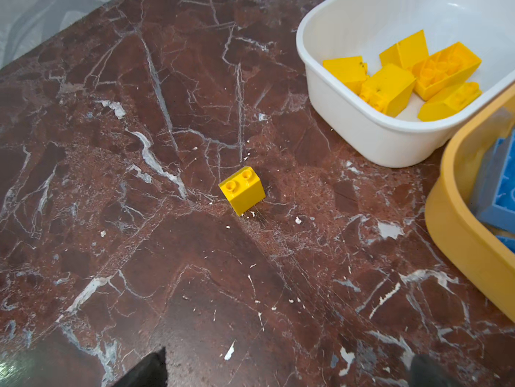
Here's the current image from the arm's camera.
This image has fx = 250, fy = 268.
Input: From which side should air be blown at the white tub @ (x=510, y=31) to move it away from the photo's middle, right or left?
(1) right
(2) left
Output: (2)
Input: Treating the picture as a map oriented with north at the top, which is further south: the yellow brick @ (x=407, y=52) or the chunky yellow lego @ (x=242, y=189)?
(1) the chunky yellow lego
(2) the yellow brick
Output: (1)
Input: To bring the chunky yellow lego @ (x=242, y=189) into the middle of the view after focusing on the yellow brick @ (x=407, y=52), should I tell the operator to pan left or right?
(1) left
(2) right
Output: (1)
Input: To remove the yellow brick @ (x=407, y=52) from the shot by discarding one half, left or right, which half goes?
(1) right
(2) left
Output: (1)
